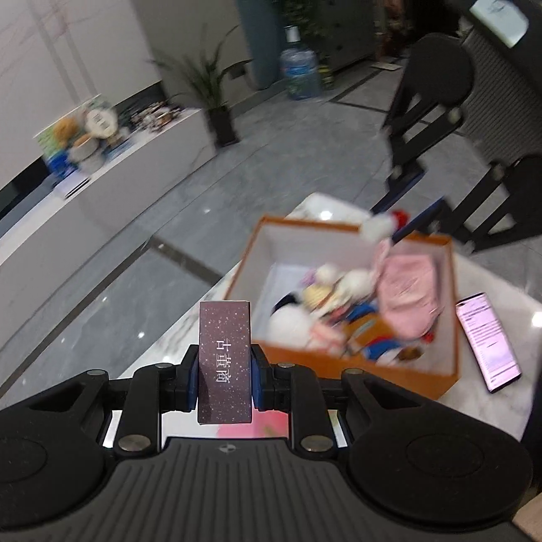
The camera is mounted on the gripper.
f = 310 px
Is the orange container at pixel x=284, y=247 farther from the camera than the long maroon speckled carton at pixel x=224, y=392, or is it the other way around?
orange container
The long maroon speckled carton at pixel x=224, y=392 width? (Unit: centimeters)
2.1
